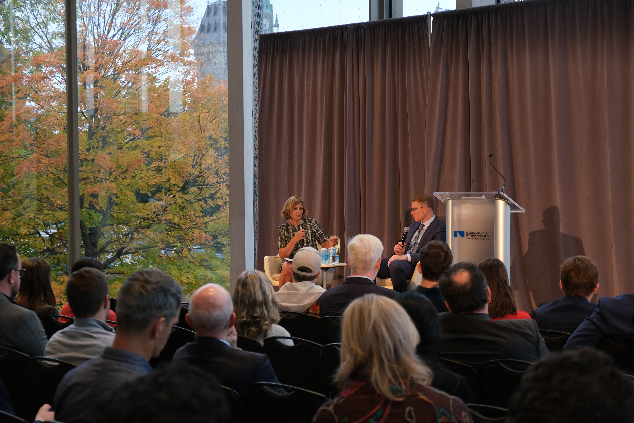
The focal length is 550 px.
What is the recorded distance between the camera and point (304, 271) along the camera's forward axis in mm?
3977

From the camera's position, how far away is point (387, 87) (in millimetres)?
6641

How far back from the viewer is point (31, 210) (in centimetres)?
771

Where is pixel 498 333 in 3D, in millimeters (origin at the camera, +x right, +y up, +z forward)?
(798, -534, 2430)

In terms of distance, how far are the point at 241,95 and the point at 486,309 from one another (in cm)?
539

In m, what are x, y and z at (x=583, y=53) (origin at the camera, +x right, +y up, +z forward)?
(2.78, 1.64, 5.77)

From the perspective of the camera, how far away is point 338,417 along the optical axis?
4.59ft

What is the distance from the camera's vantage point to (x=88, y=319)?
2.48 metres

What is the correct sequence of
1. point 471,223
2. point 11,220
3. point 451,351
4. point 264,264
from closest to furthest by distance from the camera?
point 451,351 → point 471,223 → point 264,264 → point 11,220

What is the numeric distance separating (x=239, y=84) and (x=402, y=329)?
633 centimetres

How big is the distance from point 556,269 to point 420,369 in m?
5.04

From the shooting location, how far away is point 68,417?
158 cm

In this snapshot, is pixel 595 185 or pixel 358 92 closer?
pixel 595 185

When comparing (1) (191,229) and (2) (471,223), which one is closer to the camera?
(2) (471,223)

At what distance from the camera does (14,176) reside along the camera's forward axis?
765cm

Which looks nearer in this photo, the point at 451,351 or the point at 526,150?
the point at 451,351

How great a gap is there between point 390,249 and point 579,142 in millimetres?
2384

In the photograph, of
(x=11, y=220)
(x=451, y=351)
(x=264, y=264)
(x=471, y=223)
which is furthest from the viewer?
(x=11, y=220)

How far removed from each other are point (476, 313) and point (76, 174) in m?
6.53

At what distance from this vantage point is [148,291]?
1.82m

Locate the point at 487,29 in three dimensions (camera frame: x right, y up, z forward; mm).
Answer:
(1885, 2014, 6117)

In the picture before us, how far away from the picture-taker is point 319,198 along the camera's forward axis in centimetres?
706

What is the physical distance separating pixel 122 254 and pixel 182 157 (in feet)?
5.32
